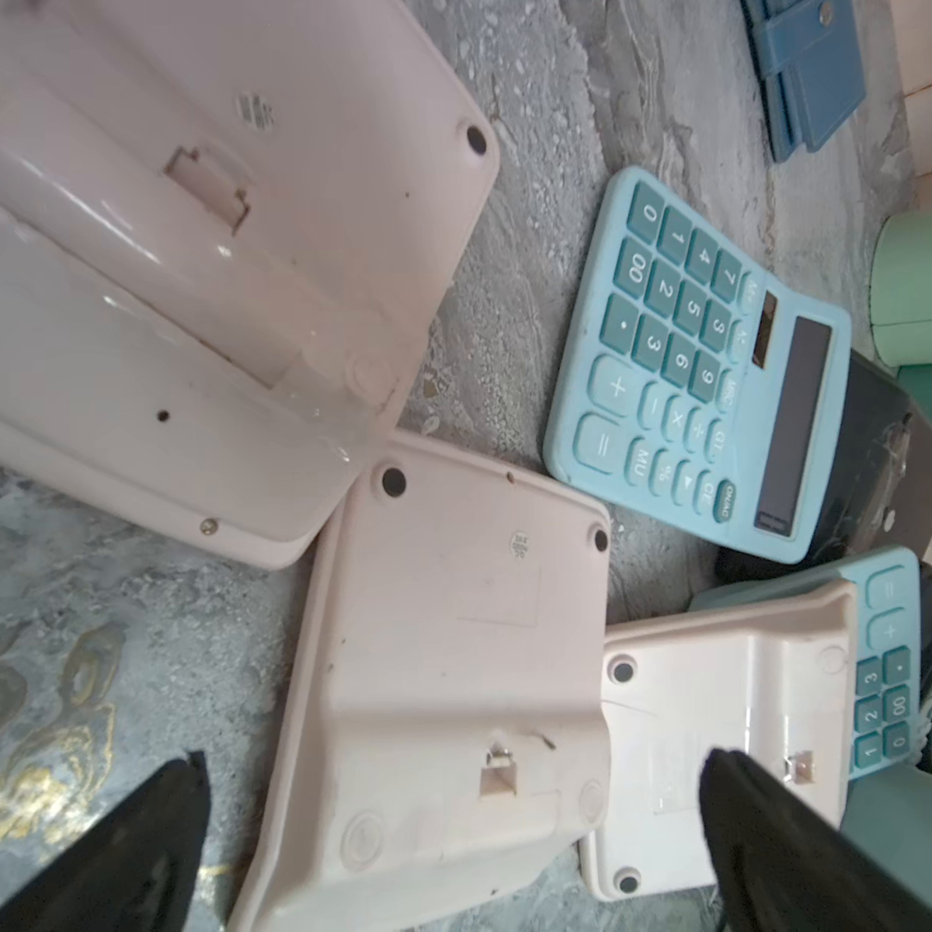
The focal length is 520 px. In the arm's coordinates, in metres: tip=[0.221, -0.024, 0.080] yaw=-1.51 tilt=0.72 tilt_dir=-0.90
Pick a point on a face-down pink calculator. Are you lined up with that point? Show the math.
Face-down pink calculator: pixel (448, 686)
Spot straight below the gripper: (345, 675)
Offset right in the picture ≈ 0.032 m
Offset up in the picture ≈ -0.012 m
Picture right, in the arm's axes = (cos(yaw), sin(yaw)) = (cos(-1.51), sin(-1.51)) = (0.061, -0.998)
Picture up, in the arm's axes = (-sin(yaw), cos(yaw)) = (0.998, 0.061)
Move = offset right × picture right + offset up × picture up = 0.032 × (0.061, -0.998) + (-0.012) × (0.998, 0.061) = (-0.010, -0.033) m
Target = tip + move = (0.221, -0.024) + (-0.010, -0.033) = (0.211, -0.057) m
Distance to move = √((-0.010)² + (-0.033)²) = 0.034 m
Lined up (within 0.02 m)? 0.034 ≥ 0.02, so no
